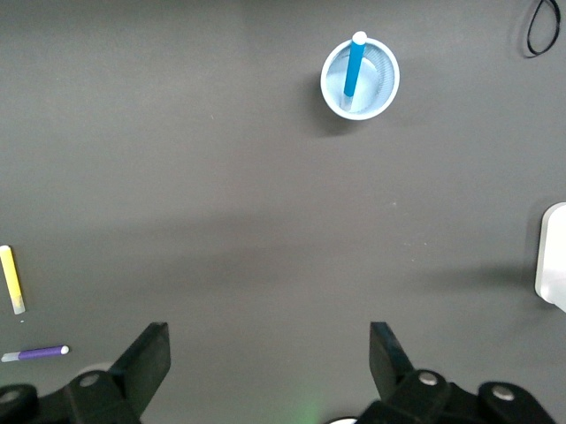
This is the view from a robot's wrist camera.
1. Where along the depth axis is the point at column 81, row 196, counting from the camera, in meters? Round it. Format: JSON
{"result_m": 0.56}
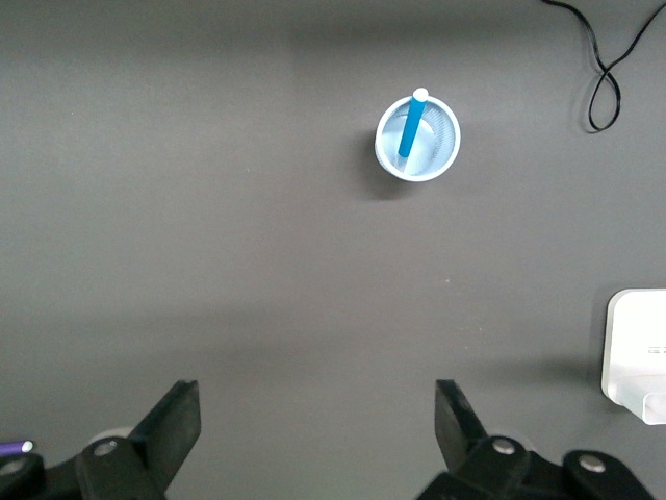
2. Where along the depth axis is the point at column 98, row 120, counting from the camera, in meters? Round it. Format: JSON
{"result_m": 0.52}
